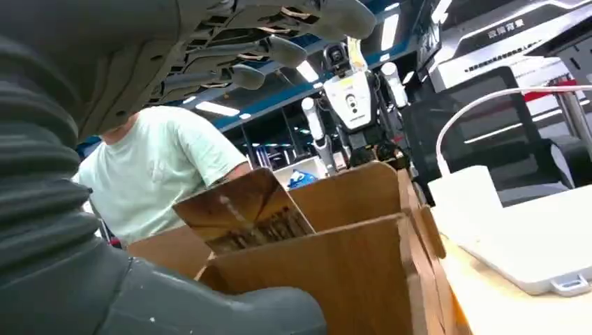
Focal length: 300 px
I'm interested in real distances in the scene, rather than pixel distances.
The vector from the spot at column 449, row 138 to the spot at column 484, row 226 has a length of 1.210 m.
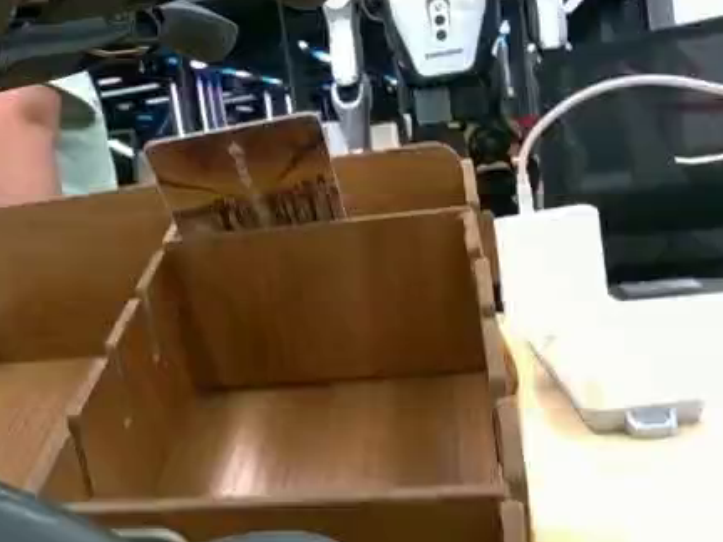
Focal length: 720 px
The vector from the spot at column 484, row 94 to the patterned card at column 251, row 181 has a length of 2.166 m.
